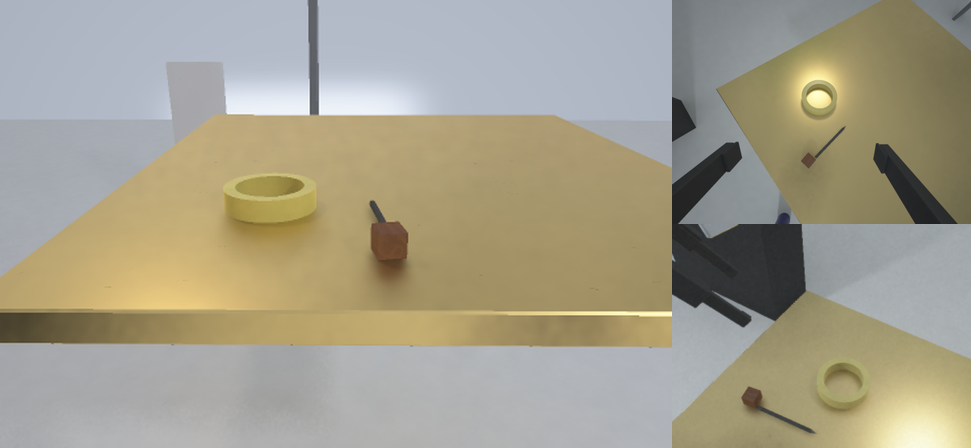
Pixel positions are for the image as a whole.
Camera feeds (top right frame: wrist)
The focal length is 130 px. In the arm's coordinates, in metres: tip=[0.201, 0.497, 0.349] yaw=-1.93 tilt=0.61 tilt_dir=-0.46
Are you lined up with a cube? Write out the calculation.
Cube: at (808, 160)
Spot straight below the gripper: (809, 148)
Offset right in the image ≈ -0.003 m
Offset up in the image ≈ -0.027 m
Image right, in the arm's axes = (cos(yaw), sin(yaw)) = (cos(-1.93), sin(-1.93)) = (-0.352, -0.936)
Image up, in the arm's axes = (-sin(yaw), cos(yaw)) = (0.936, -0.352)
Move = offset right × image right + offset up × image up = -0.003 × (-0.352, -0.936) + (-0.027) × (0.936, -0.352) = (-0.024, 0.012) m
Target = tip + move = (0.201, 0.497) + (-0.024, 0.012) = (0.177, 0.509) m
Length of the move = √((-0.024)² + 0.012²) = 0.027 m
Lined up (within 0.02 m)? 0.027 ≥ 0.02, so no
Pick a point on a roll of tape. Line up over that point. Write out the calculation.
Roll of tape: at (821, 85)
Spot straight below the gripper: (809, 148)
Offset right in the image ≈ 0.028 m
Offset up in the image ≈ 0.184 m
Image right, in the arm's axes = (cos(yaw), sin(yaw)) = (cos(-1.93), sin(-1.93)) = (-0.352, -0.936)
Image up, in the arm's axes = (-sin(yaw), cos(yaw)) = (0.936, -0.352)
Move = offset right × image right + offset up × image up = 0.028 × (-0.352, -0.936) + 0.184 × (0.936, -0.352) = (0.162, -0.091) m
Target = tip + move = (0.201, 0.497) + (0.162, -0.091) = (0.363, 0.406) m
Length of the move = √(0.162² + (-0.091)²) = 0.186 m
Already lined up (within 0.02 m)? 0.186 ≥ 0.02, so no
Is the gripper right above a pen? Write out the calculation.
Pen: at (830, 142)
Spot straight below the gripper: (809, 148)
Offset right in the image ≈ 0.053 m
Offset up in the image ≈ 0.018 m
Image right, in the arm's axes = (cos(yaw), sin(yaw)) = (cos(-1.93), sin(-1.93)) = (-0.352, -0.936)
Image up, in the arm's axes = (-sin(yaw), cos(yaw)) = (0.936, -0.352)
Move = offset right × image right + offset up × image up = 0.053 × (-0.352, -0.936) + 0.018 × (0.936, -0.352) = (-0.002, -0.056) m
Target = tip + move = (0.201, 0.497) + (-0.002, -0.056) = (0.199, 0.441) m
Length of the move = √((-0.002)² + (-0.056)²) = 0.056 m
Lined up (within 0.02 m)? 0.056 ≥ 0.02, so no
